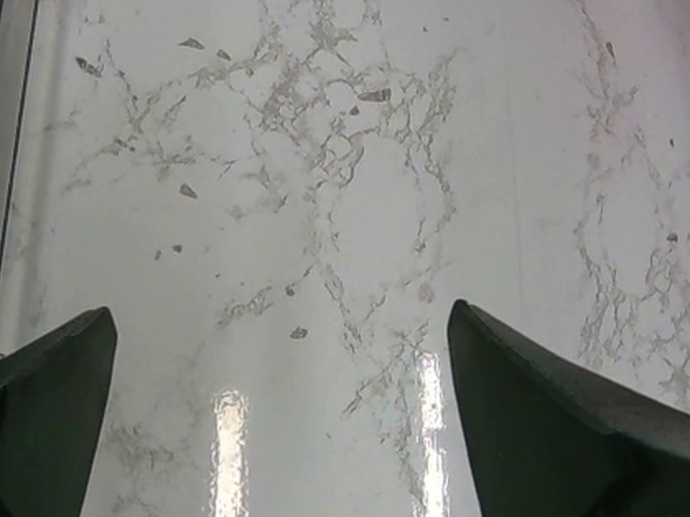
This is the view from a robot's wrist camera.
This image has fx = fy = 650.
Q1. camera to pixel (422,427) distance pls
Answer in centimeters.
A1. around 40.6 centimeters

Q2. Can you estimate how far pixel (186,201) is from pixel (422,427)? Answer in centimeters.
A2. around 19.9 centimeters

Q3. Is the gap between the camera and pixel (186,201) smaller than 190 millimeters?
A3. no

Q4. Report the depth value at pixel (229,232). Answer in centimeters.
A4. around 36.8 centimeters

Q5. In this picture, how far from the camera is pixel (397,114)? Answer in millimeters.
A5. around 436 millimeters

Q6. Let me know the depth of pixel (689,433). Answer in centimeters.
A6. around 8.2 centimeters

